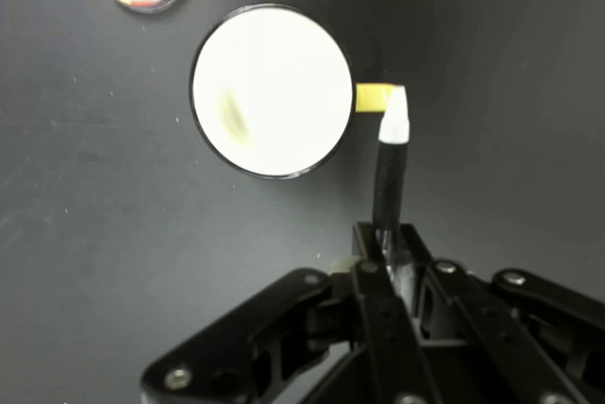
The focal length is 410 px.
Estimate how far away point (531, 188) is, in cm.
33.8
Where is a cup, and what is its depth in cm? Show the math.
Pixel: (277, 94)
Endpoints: (206, 37), (337, 146)
Span in the image = sqrt((337 - 206)**2 + (146 - 37)**2) = 170 px
True span ~ 9.4 cm
Depth = focal length * true span / span in the image = 410 * 9.4 / 170 = 22.7 cm
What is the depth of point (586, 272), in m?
0.356
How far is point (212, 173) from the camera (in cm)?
33.1
